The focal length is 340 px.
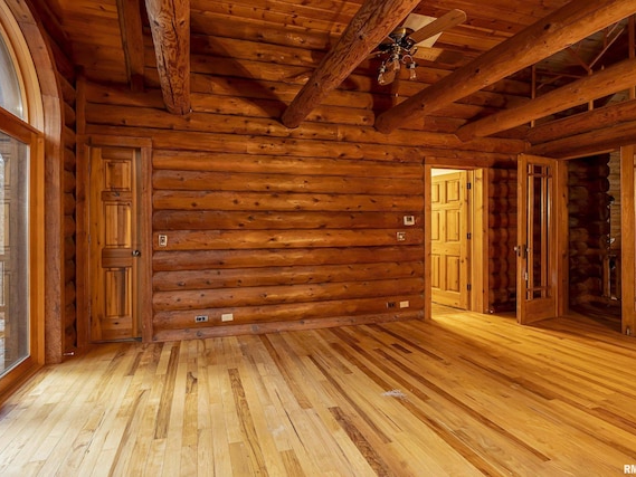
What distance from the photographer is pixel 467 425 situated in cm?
224

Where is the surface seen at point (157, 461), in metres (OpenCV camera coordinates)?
(-0.87, 1.20, 1.81)

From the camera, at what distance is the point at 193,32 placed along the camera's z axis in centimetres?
387

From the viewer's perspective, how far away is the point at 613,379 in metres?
2.98

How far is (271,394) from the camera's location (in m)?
2.59

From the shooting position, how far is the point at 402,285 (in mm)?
4856

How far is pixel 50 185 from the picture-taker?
3.07 meters

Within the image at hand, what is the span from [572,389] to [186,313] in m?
3.70

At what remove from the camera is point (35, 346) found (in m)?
3.01

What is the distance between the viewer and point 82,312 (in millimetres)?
3542

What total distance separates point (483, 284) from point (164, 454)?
15.6ft

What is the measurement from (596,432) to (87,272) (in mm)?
4506

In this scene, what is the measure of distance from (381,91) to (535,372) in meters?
3.68

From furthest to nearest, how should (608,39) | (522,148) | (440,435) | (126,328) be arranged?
(522,148)
(608,39)
(126,328)
(440,435)

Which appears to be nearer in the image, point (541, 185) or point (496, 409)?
point (496, 409)

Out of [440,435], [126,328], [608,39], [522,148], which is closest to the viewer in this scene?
[440,435]

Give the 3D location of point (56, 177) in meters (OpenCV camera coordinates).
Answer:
(-2.43, -0.57, 3.09)

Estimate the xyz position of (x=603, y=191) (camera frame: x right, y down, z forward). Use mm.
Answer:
(4593, -760, 5778)

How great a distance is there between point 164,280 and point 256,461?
8.35 feet

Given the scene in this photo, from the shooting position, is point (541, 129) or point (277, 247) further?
point (541, 129)

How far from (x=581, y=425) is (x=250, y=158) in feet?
12.4

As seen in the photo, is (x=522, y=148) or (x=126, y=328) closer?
(x=126, y=328)

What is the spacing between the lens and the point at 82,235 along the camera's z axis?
11.6 ft
